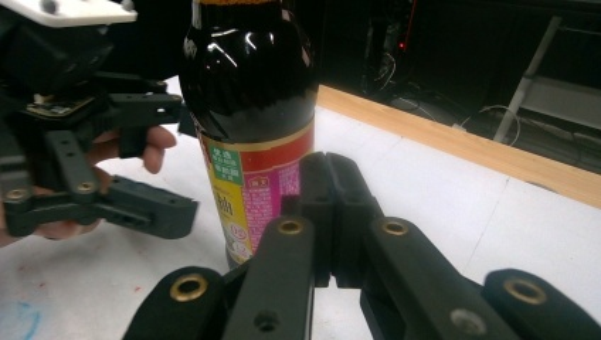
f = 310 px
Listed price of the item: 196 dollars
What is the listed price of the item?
The listed price is 196 dollars.
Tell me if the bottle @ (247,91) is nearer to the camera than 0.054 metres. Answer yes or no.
No
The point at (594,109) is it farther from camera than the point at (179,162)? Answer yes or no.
Yes
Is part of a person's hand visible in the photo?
Yes, part of a hand is visible on the left side.
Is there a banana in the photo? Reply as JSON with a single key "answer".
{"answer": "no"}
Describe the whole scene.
A dark bottle with a colourful label stands on a white tabletop with a wood-coloured edge. Black gripper fingers are in the foreground, and a hand is partly visible at the left behind another black mechanical device. The background is dark, with some cables in view.
